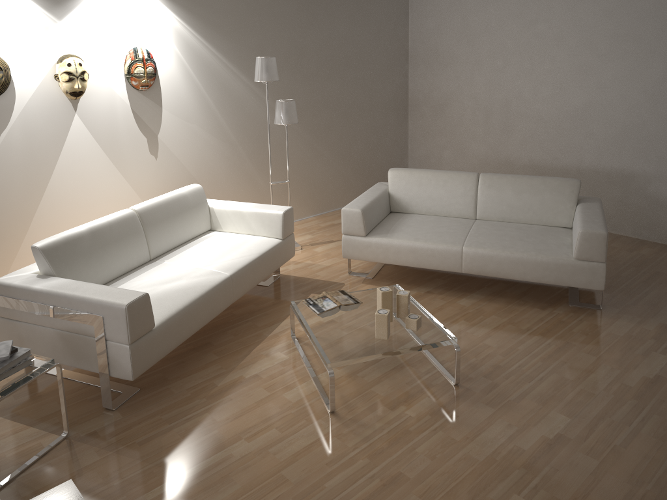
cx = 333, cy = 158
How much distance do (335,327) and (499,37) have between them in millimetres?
3847

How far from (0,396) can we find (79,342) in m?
0.52

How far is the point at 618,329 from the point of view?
3.48 meters

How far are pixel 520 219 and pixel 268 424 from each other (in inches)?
97.7

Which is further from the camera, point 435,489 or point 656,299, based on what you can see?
point 656,299

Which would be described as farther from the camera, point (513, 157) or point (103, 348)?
point (513, 157)

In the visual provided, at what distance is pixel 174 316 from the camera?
9.75 feet

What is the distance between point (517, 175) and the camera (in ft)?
14.3

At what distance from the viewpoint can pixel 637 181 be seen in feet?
16.5

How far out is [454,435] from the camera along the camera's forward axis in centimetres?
256

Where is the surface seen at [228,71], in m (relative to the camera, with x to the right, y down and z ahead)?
(-0.93, -0.77, 5.04)

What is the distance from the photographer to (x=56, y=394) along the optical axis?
9.62 ft

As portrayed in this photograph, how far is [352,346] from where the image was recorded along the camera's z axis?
287 cm

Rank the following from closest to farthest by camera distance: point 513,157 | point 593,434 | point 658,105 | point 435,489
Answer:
1. point 435,489
2. point 593,434
3. point 658,105
4. point 513,157

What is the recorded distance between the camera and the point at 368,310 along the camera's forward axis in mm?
3244

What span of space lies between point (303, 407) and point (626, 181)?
3.73 m

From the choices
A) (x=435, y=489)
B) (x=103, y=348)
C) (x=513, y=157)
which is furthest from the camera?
(x=513, y=157)

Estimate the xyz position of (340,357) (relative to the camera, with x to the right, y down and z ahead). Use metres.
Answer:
(0.04, 0.96, 2.77)

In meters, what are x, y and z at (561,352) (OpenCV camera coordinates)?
(1.29, 1.10, 3.23)

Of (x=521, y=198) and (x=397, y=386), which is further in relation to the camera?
(x=521, y=198)

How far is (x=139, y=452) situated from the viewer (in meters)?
2.50

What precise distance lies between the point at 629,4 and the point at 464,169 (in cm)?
233

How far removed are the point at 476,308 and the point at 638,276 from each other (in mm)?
1405
